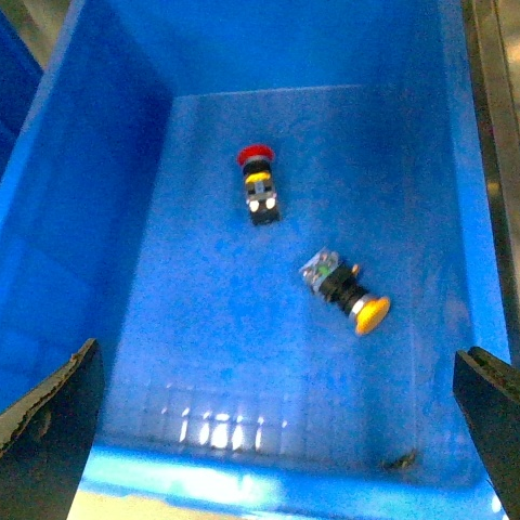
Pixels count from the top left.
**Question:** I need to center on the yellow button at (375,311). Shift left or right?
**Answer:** I'd say right.

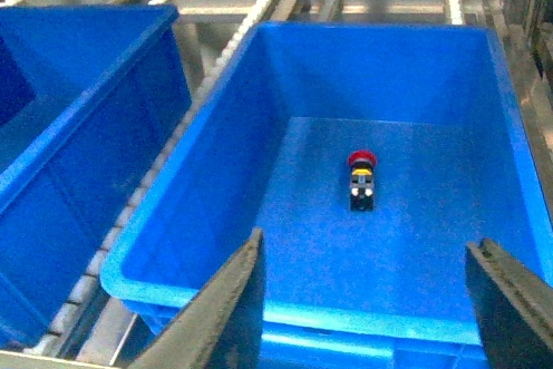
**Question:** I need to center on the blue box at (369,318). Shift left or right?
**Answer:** I'd say right.

